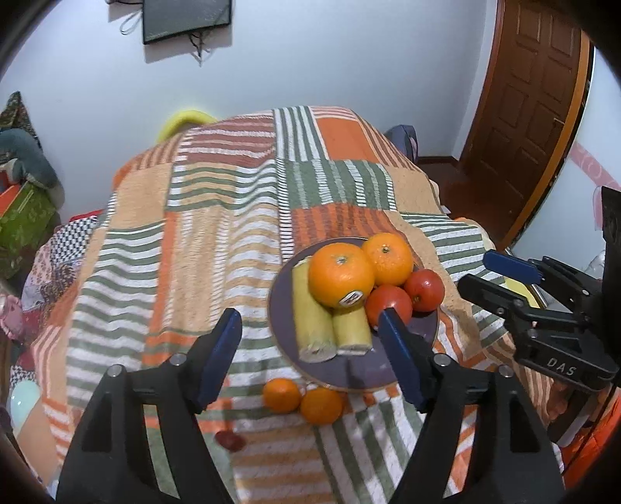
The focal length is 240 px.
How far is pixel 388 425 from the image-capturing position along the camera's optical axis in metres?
0.172

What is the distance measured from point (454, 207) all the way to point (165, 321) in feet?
5.861

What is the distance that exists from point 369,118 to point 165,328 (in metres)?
1.529

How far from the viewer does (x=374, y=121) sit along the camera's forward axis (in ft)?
4.416

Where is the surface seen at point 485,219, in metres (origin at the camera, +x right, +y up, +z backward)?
(1.327, 0.233, -1.464)

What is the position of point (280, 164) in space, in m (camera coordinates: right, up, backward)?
(-0.058, 0.155, -0.411)

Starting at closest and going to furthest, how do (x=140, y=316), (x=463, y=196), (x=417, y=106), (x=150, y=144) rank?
(x=140, y=316) < (x=150, y=144) < (x=417, y=106) < (x=463, y=196)

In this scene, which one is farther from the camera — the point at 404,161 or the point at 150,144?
the point at 150,144

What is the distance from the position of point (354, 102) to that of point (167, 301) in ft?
4.614

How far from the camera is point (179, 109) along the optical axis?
877 mm

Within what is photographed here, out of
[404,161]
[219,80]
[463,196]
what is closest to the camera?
[404,161]

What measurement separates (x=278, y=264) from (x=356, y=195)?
0.615 feet

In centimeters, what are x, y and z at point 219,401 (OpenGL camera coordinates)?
(-9.2, -15.1, -19.0)

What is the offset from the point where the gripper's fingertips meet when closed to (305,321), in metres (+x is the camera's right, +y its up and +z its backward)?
(-0.006, -0.033, -0.087)

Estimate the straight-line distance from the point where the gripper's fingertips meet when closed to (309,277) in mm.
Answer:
90

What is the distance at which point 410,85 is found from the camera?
1.197 metres

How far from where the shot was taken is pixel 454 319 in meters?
0.242

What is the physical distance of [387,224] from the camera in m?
0.377

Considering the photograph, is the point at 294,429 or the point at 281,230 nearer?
the point at 294,429

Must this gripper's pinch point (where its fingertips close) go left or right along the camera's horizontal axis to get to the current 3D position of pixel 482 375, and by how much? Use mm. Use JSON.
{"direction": "right", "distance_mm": 59}

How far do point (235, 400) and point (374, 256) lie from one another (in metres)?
0.210

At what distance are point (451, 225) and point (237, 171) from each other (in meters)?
0.394

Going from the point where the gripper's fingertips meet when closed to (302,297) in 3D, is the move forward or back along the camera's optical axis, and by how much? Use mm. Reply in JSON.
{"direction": "forward", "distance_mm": 105}

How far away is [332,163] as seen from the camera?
436 mm

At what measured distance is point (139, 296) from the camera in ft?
0.831

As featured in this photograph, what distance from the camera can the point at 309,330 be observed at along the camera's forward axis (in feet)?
0.692

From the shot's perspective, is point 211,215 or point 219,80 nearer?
point 211,215
